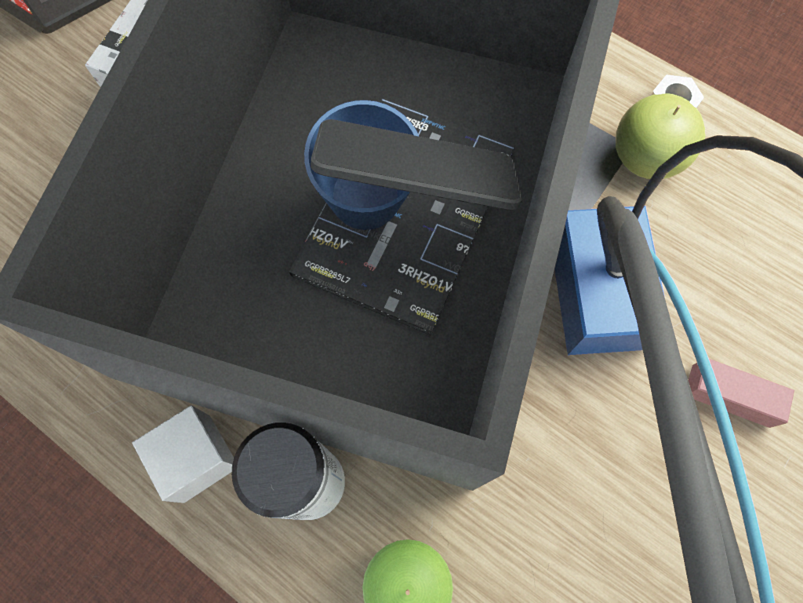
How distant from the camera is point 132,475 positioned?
0.494 meters

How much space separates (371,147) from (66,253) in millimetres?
205

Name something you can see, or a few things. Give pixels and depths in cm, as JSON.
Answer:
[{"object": "can", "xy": [286, 473], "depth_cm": 36.3}]

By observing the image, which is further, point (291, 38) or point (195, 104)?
point (291, 38)

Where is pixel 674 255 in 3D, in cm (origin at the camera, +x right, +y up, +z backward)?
(23.3, 3.9, -54.9)

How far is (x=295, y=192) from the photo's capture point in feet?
1.866

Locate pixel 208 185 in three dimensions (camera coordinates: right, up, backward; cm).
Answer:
(-16.9, 10.1, -56.2)

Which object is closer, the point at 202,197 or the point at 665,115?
the point at 665,115

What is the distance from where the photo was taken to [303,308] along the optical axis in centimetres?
53.3

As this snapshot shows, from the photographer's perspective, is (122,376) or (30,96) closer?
(122,376)

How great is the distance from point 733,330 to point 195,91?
0.469 m

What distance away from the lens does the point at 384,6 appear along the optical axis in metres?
0.592

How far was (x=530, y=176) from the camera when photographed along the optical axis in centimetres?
57.2

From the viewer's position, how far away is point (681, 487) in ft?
0.720

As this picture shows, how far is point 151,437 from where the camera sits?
0.456 metres

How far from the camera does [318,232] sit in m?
0.544

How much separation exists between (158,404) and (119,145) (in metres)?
0.205

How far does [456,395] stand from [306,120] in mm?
286
